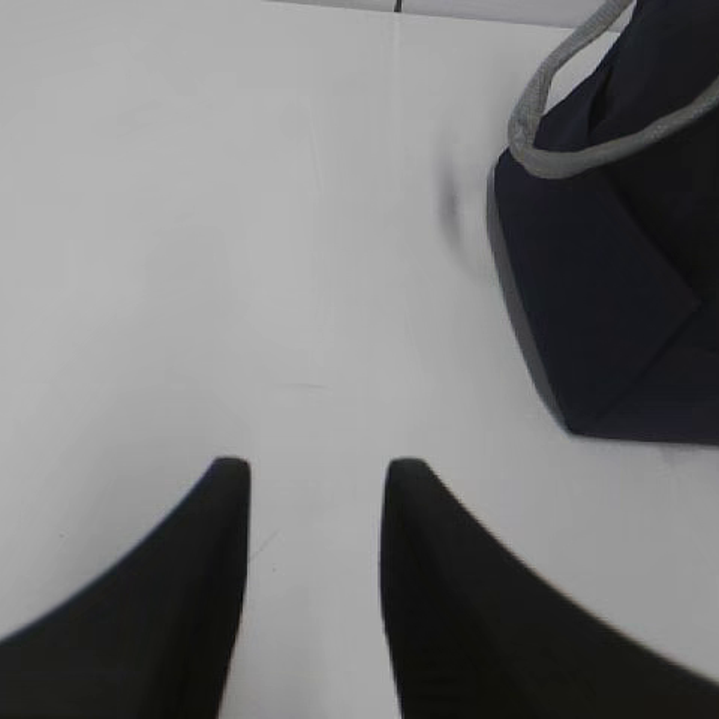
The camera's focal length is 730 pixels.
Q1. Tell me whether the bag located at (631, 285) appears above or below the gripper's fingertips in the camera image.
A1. above

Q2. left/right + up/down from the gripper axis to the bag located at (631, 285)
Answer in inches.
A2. right by 5.9 in and down by 1.3 in

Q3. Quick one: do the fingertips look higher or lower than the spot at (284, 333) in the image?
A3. lower

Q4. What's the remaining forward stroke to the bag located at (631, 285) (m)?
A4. 0.240 m

